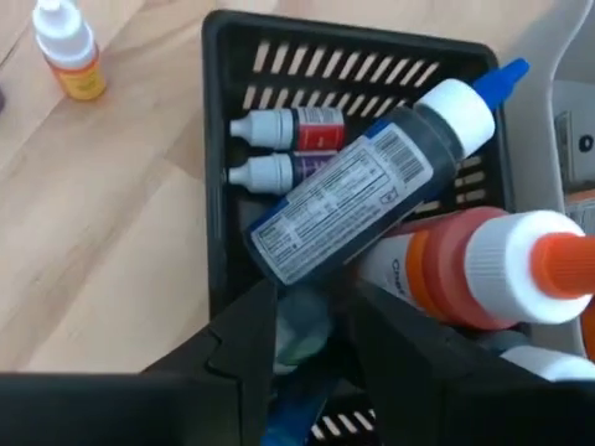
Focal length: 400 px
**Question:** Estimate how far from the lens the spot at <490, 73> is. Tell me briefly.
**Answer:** The spot at <490, 73> sits about 144 mm away.

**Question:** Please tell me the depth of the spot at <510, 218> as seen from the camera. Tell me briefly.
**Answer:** Around 97 mm.

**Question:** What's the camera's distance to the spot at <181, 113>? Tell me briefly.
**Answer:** 173 mm from the camera.

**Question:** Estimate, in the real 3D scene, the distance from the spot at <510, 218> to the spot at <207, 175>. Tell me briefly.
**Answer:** My estimate is 83 mm.

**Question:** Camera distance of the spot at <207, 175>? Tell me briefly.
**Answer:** Looks like 122 mm.

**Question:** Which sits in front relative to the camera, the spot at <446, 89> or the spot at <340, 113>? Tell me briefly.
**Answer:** The spot at <446, 89>, it seems.

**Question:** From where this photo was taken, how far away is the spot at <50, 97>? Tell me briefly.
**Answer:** Close to 158 mm.

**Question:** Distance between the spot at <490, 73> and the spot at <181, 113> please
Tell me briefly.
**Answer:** Somewhere around 122 mm.

